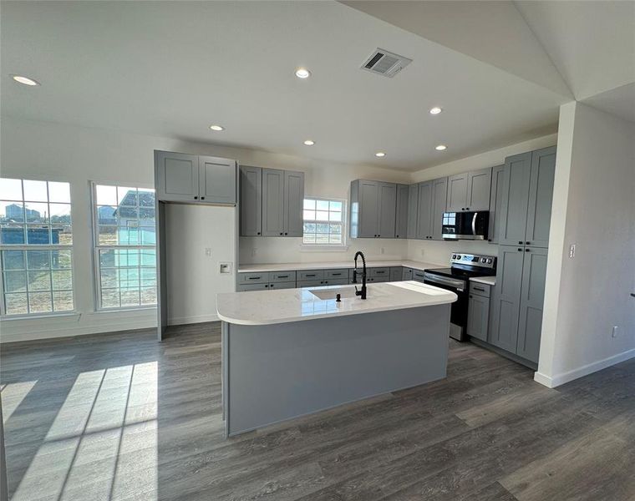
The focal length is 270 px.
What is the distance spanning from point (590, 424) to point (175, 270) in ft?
15.8

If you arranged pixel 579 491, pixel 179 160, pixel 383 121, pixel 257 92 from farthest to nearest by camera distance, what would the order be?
1. pixel 179 160
2. pixel 383 121
3. pixel 257 92
4. pixel 579 491

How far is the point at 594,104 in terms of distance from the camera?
2.47m

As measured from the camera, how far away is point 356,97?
245cm

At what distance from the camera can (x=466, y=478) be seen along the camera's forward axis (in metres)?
1.66

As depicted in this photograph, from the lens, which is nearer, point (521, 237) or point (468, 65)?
point (468, 65)

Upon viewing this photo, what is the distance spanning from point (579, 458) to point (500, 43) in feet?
9.70

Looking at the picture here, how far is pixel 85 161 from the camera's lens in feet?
11.5

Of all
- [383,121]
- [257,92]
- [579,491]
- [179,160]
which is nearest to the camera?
[579,491]

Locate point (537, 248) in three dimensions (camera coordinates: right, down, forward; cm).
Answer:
(237, -2, 289)

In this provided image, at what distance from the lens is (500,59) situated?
196 centimetres

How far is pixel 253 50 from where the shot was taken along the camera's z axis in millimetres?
1861

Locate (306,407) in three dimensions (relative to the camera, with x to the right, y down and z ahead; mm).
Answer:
(-91, 1257, 2160)

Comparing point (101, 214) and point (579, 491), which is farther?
point (101, 214)

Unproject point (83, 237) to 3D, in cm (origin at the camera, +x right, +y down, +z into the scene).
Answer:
(-311, -17, 357)

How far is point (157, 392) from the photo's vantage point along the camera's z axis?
2.42 meters

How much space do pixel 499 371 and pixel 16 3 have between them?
4799 mm

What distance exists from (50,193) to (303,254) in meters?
3.51

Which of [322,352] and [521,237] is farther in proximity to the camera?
[521,237]

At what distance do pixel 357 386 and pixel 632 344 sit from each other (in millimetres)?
3572

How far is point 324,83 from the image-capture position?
88.4 inches

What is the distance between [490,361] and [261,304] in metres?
2.79

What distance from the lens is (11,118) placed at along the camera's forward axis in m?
3.17
